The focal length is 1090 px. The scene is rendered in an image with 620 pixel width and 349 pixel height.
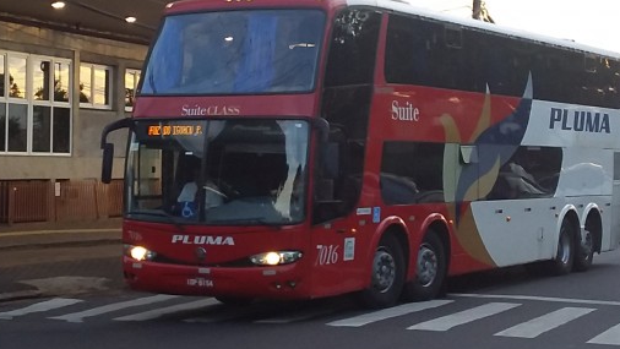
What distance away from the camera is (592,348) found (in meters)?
11.2

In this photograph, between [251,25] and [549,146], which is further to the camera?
[549,146]

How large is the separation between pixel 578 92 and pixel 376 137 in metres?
7.20

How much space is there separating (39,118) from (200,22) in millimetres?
15086

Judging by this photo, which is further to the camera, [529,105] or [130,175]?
[529,105]

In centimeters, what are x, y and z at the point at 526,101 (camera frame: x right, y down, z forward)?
(357, -121, 1794)

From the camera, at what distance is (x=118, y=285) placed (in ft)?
56.9

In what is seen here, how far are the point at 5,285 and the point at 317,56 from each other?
6.57 metres

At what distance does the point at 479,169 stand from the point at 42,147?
1446 cm

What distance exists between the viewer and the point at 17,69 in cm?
2683

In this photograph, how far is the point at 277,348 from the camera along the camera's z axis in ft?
36.6

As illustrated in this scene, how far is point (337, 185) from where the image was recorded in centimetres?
1322

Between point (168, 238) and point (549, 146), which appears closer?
point (168, 238)

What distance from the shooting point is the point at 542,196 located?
18542mm

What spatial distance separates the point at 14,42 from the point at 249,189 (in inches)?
608

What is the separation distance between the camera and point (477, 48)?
1650 cm

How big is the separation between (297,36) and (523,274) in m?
8.68

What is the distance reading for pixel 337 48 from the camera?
13.2 m

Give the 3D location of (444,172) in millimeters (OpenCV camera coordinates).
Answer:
(1935, -35, 15695)

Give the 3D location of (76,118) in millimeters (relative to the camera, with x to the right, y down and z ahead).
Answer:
(-6126, -1480, 28782)

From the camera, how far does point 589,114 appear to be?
66.4 ft
